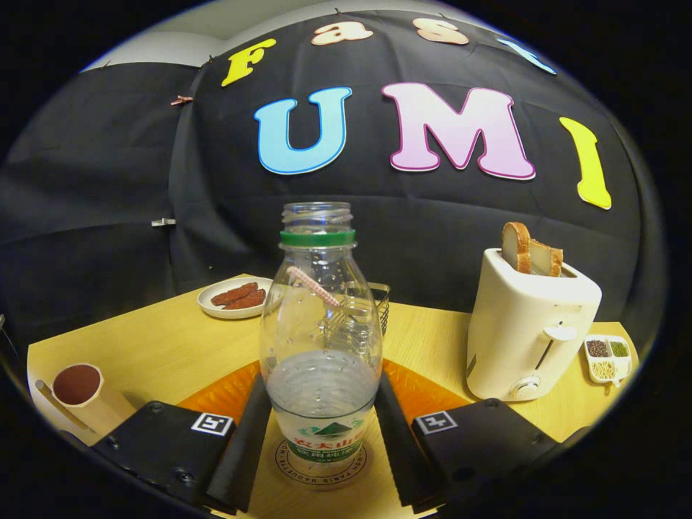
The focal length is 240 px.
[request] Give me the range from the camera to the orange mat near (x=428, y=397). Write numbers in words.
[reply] Nine centimetres
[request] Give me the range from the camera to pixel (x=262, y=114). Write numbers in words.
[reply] Fifty-eight centimetres
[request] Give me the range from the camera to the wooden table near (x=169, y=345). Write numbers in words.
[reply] Thirty centimetres
